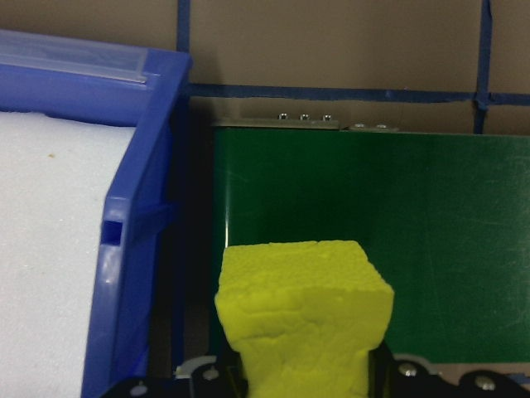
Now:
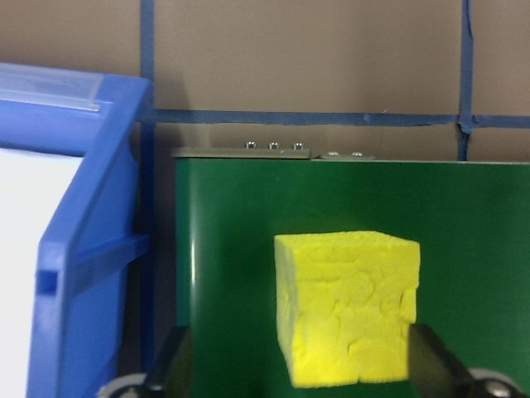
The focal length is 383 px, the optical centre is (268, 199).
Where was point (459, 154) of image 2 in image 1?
[475, 128]
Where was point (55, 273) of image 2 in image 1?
[120, 223]
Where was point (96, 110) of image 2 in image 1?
[143, 82]
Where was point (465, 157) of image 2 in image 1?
[481, 131]
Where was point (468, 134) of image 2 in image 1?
[484, 111]
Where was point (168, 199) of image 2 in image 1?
[201, 168]
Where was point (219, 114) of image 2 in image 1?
[250, 88]
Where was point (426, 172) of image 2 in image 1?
[444, 144]
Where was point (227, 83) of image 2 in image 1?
[257, 59]
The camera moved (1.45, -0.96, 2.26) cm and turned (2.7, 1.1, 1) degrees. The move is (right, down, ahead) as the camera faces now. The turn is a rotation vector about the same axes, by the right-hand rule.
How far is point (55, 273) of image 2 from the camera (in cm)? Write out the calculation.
Match in image 1: (120, 223)
Lens distortion: small
Without the rotation = (120, 223) rotated by (-2.7, -1.1, -1) degrees = (111, 244)
Disparity in x = 111 - 55 = 56 px
Pixels from centre = 111 - 268 = -157 px
Depth = (focal length * move right - pixels from centre * move ahead) / disparity = (383 * 1.45 - (-157) * 2.26) / 56 = (555.35 - (-354.82)) / 56 = 910.17 / 56 = 16.3 cm
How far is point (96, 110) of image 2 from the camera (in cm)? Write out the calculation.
Match in image 1: (143, 82)
Lens distortion: small
Without the rotation = (143, 82) rotated by (-2.7, -1.1, -1) degrees = (135, 103)
Disparity in x = 135 - 96 = 39 px
Pixels from centre = 135 - 268 = -133 px
Depth = (focal length * move right - pixels from centre * move ahead) / disparity = (383 * 1.45 - (-133) * 2.26) / 39 = (555.35 - (-300.58)) / 39 = 855.93 / 39 = 21.9 cm
